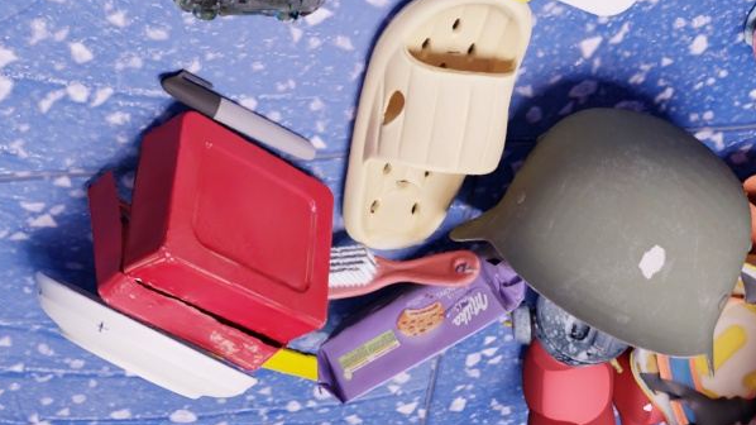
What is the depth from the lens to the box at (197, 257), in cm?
83.8
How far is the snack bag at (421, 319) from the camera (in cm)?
97.9
